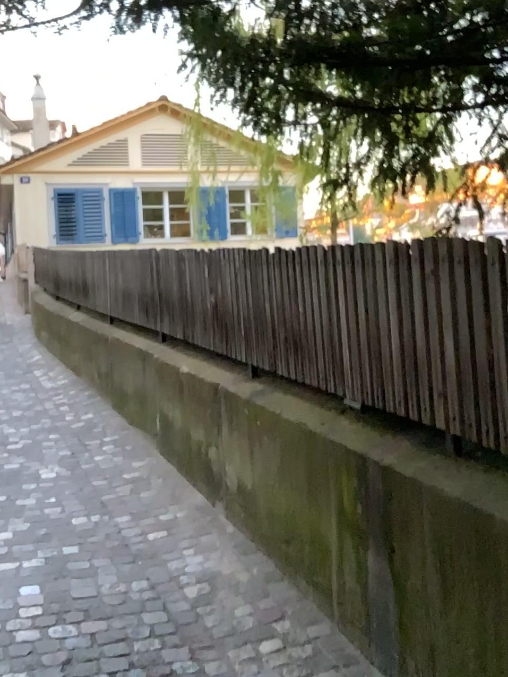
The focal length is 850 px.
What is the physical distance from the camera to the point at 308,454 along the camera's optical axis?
10.9ft

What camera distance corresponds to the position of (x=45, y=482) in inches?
202

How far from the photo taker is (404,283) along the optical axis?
2698mm

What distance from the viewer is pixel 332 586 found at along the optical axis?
10.4 ft

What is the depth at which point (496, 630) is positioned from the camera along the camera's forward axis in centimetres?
215

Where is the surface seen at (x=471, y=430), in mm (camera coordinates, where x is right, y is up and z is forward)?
(617, -262, 2406)

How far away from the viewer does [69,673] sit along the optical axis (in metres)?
2.95

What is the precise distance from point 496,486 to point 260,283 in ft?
6.26

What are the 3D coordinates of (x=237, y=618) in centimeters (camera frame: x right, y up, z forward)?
(-6, -106, 332)

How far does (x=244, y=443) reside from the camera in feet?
13.3

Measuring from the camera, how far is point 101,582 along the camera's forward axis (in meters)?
3.72

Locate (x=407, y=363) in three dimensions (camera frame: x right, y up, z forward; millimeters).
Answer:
(494, -80, 2722)

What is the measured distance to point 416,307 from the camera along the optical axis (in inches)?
104
